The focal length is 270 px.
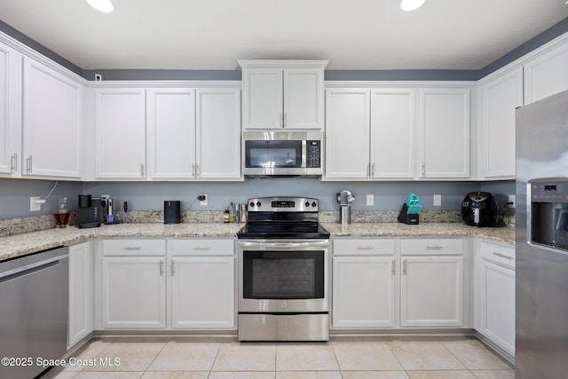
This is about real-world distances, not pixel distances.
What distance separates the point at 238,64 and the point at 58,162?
181cm

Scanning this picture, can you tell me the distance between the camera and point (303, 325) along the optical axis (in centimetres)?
227

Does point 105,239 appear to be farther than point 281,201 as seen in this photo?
No

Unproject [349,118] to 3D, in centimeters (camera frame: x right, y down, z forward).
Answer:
(64, -69, 268)

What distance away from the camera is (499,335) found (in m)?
2.07

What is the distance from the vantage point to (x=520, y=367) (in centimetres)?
161

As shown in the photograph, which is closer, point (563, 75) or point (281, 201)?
point (563, 75)

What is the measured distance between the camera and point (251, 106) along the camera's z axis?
2557 mm

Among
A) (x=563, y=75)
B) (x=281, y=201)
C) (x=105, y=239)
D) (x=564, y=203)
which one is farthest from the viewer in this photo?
(x=281, y=201)

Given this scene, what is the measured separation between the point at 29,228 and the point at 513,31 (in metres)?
4.25

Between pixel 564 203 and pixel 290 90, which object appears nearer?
pixel 564 203

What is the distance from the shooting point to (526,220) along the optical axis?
156 cm

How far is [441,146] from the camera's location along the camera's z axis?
2.69 m

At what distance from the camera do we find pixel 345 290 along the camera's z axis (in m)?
2.33

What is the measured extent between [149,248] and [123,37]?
5.77ft

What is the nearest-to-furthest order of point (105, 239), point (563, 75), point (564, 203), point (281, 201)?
point (564, 203) → point (563, 75) → point (105, 239) → point (281, 201)

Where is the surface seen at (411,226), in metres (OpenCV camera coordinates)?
(1.22, 0.36, 2.63)

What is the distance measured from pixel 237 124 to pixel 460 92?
86.3 inches

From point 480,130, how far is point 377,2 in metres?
1.64

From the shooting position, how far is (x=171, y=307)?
7.61 ft

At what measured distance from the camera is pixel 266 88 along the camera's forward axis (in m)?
2.55

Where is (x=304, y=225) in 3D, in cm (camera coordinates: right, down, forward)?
(21, 35, 272)

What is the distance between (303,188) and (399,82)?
1.40 metres
